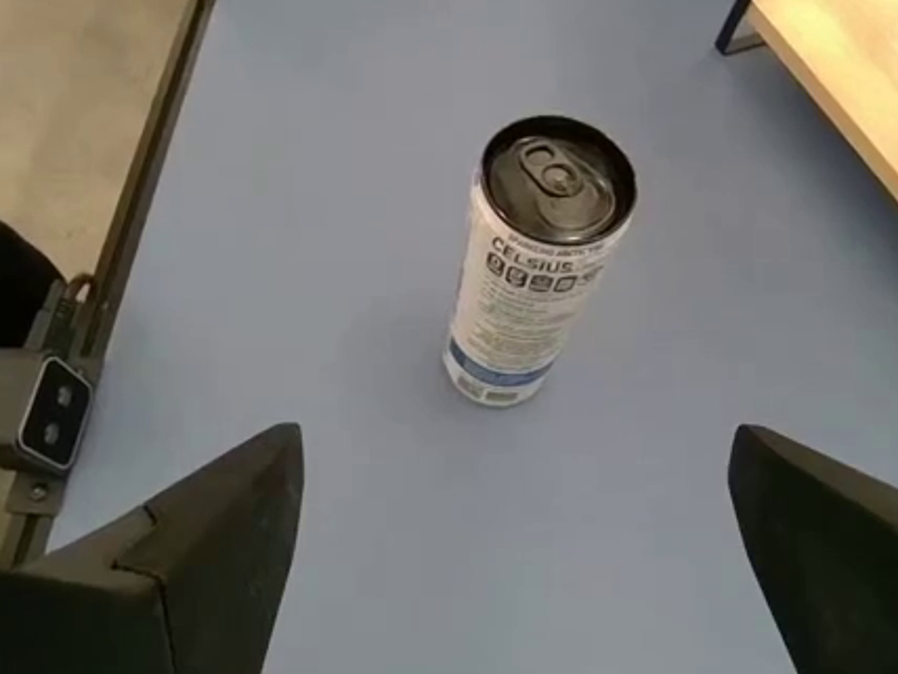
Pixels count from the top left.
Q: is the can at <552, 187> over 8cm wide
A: no
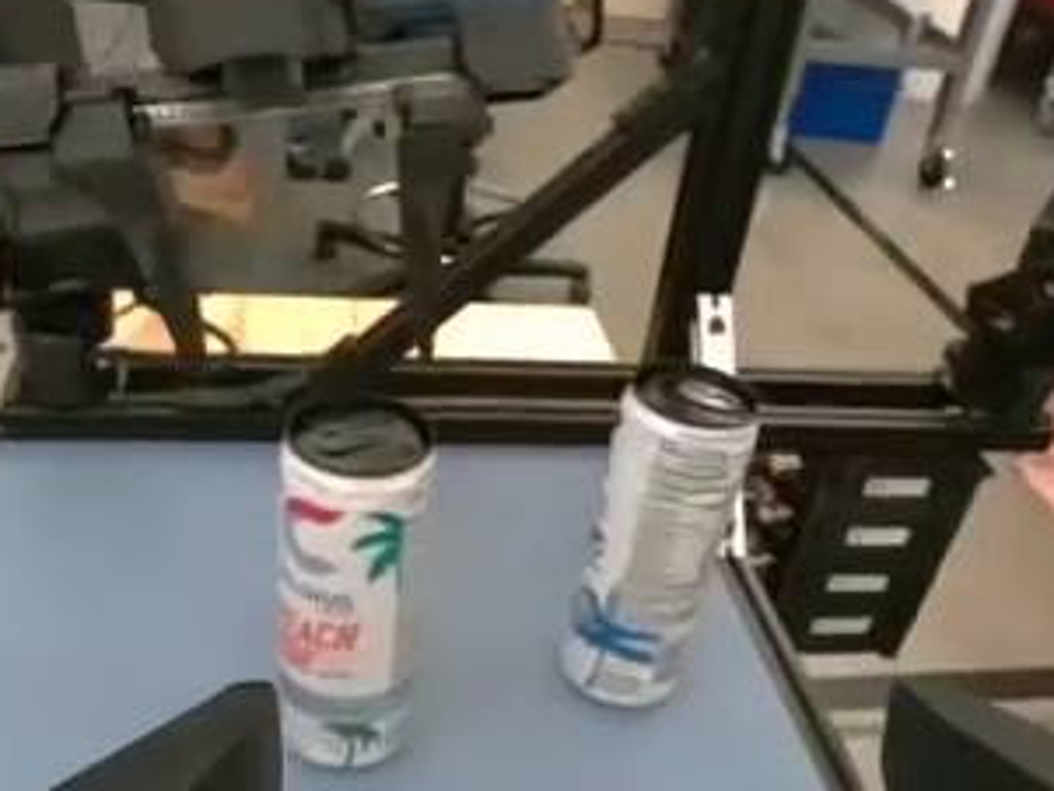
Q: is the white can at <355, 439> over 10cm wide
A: no
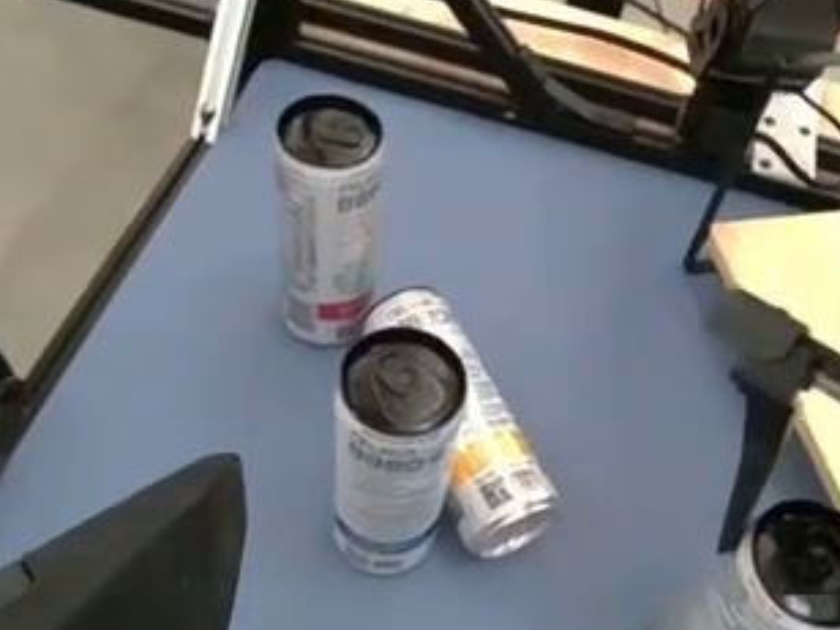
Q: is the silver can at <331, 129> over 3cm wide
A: yes
